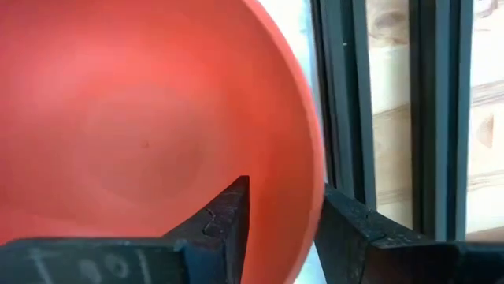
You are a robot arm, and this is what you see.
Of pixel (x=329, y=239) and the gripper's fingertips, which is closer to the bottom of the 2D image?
pixel (x=329, y=239)
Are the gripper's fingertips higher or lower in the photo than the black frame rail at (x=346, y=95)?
lower
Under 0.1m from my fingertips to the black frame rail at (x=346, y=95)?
yes
